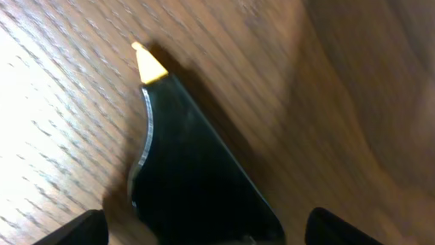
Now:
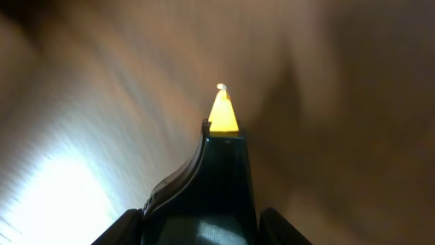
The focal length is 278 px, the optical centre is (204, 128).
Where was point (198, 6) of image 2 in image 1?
out of view
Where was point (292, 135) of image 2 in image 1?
out of view
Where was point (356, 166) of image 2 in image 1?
[405, 71]
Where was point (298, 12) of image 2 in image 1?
out of view
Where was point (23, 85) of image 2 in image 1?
out of view
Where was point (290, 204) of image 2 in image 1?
[315, 94]
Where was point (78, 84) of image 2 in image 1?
out of view
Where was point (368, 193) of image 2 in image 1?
[402, 110]
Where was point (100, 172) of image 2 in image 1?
out of view
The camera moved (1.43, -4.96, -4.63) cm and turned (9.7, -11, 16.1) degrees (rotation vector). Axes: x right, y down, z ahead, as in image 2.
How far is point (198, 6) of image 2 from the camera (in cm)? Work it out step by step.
In image 1: out of view, so can't triangulate
Depth by eye ≈ 13.6 cm
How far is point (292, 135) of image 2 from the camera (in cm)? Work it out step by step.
In image 1: out of view, so can't triangulate
Depth by eye ≈ 14.2 cm
